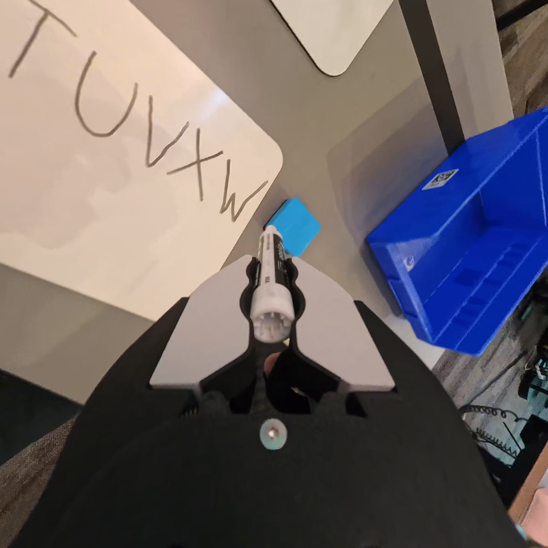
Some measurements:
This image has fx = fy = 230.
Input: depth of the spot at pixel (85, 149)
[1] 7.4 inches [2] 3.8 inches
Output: [1]
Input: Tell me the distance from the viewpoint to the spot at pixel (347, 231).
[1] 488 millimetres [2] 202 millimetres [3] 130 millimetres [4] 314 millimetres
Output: [4]
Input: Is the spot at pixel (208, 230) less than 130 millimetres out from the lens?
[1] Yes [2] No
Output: [2]
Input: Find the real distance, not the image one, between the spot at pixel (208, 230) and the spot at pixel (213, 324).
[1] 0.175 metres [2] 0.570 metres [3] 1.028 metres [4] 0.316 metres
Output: [1]
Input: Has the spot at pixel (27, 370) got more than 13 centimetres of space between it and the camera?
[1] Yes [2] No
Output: [1]
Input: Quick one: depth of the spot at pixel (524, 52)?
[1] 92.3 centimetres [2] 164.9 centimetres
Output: [2]
